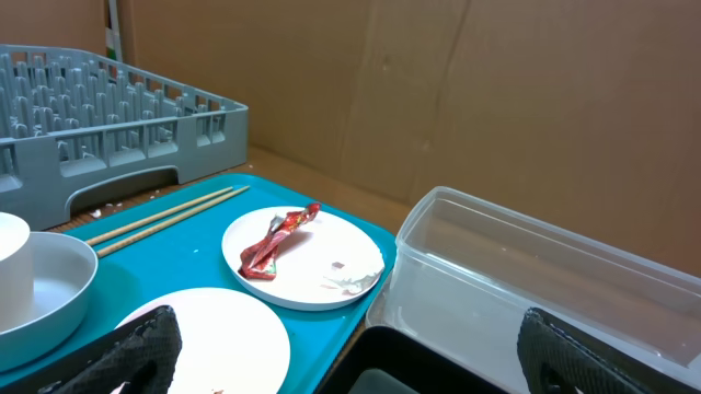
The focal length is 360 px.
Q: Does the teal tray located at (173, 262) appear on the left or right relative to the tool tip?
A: Left.
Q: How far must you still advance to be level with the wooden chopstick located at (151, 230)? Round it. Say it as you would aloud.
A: Twenty-eight centimetres.
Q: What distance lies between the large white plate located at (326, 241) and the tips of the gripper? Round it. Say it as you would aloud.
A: Thirty-seven centimetres.
